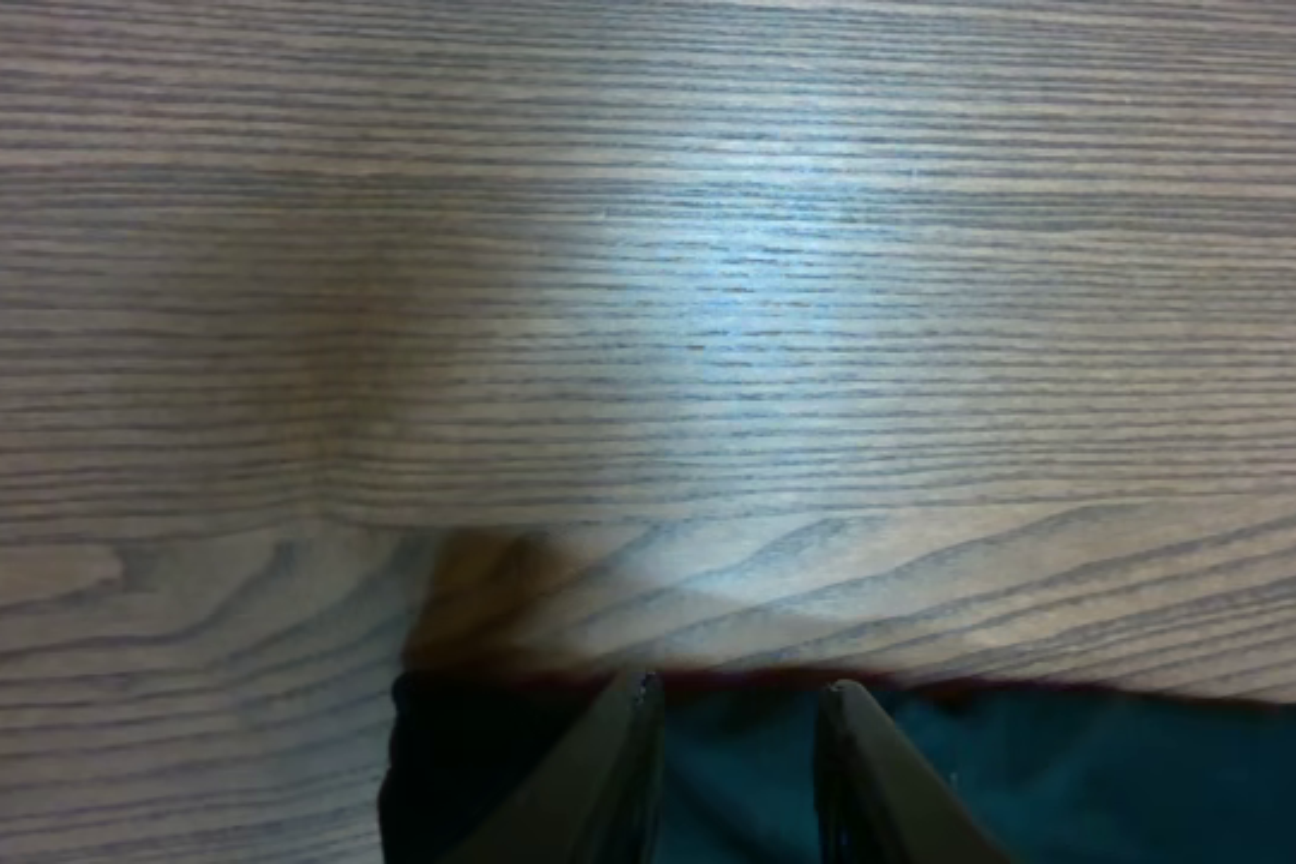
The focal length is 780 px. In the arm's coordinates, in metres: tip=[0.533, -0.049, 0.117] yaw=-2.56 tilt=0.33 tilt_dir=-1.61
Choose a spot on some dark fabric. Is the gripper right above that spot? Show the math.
Dark fabric: at (1107, 778)
Where the gripper would land: (652, 475)
Offset right in the image: about 0.149 m
Offset up in the image: about -0.107 m
Image right, in the arm's axes = (cos(yaw), sin(yaw)) = (cos(-2.56), sin(-2.56)) = (-0.836, -0.549)
Image up, in the arm's axes = (-sin(yaw), cos(yaw)) = (0.549, -0.836)
Move = offset right * image right + offset up * image up = 0.149 * (-0.836, -0.549) + (-0.107) * (0.549, -0.836) = (-0.183, 0.008) m
New position = tip + move = (0.533, -0.049) + (-0.183, 0.008) = (0.350, -0.041) m
Distance to move = sqrt((-0.183)^2 + 0.008^2) = 0.183 m
Lined up (within 0.02 m)? 0.183 >= 0.02, so no
